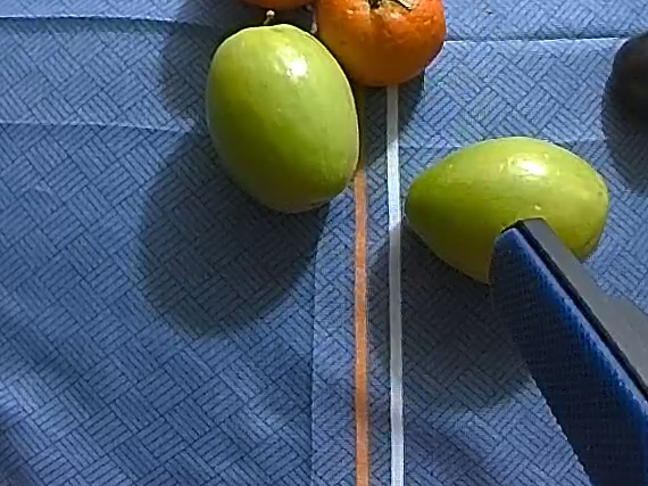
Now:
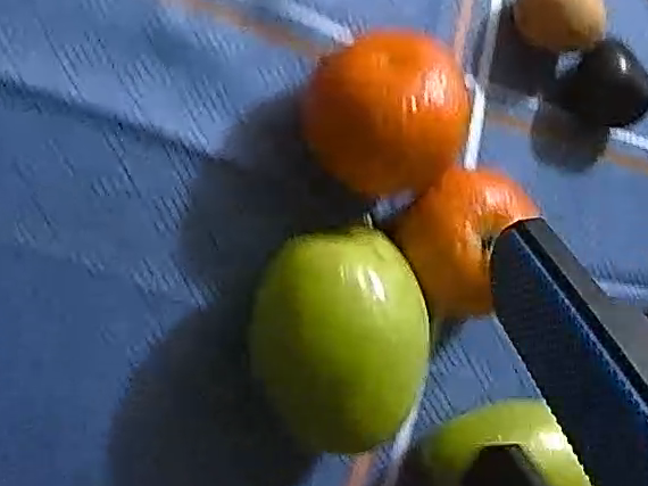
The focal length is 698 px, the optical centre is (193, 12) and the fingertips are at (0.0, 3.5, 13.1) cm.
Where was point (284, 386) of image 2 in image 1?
[245, 165]
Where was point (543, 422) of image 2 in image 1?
[515, 151]
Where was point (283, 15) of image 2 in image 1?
out of view
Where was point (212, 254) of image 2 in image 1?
[188, 93]
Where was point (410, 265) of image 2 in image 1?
[319, 39]
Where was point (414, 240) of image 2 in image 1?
[322, 25]
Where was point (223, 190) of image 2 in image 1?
[187, 46]
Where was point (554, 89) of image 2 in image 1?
out of view
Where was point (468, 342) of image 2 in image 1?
[434, 116]
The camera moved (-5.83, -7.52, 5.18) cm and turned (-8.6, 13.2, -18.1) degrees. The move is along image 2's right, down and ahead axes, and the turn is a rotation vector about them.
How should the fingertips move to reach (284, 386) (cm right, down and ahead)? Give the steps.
Match in image 1: (245, 165)
Lens distortion: too large to triangulate
Depth: about 13.2 cm
Right of the camera: about 1.9 cm
Down from the camera: about 7.9 cm
From the fingertips = (right, down, depth) - fingertips = (1.9, 7.9, 13.2) - (0.0, 3.5, 13.1) = (1.9, 4.4, 0.1) cm
Would closing now pinch that exact spot? no
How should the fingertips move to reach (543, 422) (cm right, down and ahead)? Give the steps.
Match in image 1: (515, 151)
Lens distortion: too large to triangulate
Depth: about 13.5 cm
Right of the camera: about 8.7 cm
Down from the camera: about 10.1 cm
From the fingertips = (right, down, depth) - fingertips = (8.7, 10.1, 13.5) - (0.0, 3.5, 13.1) = (8.7, 6.6, 0.4) cm
Would closing now pinch that exact spot? no
